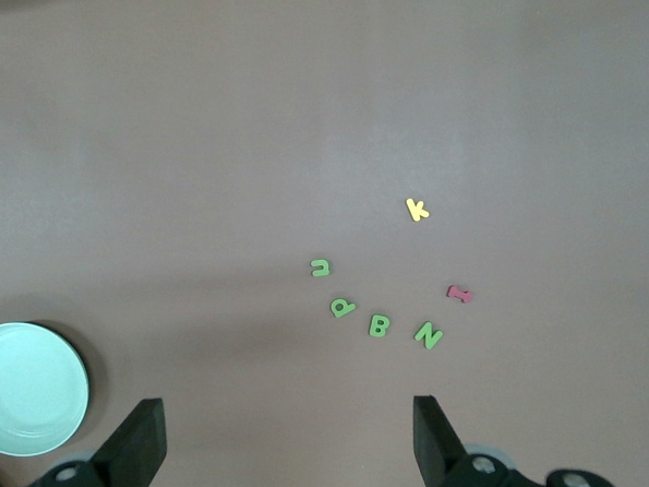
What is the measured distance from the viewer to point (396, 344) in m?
0.615

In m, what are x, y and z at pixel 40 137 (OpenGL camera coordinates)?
(-0.410, 0.154, -0.600)

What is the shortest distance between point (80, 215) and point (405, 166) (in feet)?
1.558

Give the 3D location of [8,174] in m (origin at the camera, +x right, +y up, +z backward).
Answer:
(-0.461, 0.101, -0.604)

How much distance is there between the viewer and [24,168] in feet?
1.978

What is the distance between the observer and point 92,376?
0.621m

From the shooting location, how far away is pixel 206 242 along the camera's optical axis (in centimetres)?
60.8

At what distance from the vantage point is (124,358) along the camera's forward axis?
2.032 feet

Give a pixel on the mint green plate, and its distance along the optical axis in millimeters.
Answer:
(23,387), 615 millimeters

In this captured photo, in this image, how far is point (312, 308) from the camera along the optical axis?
2.010ft

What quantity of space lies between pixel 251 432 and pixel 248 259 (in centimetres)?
26.2

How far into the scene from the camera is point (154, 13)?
0.587 metres

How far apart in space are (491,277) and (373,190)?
21.1 cm

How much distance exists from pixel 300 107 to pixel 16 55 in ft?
1.351

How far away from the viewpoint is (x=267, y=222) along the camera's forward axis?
1.985ft
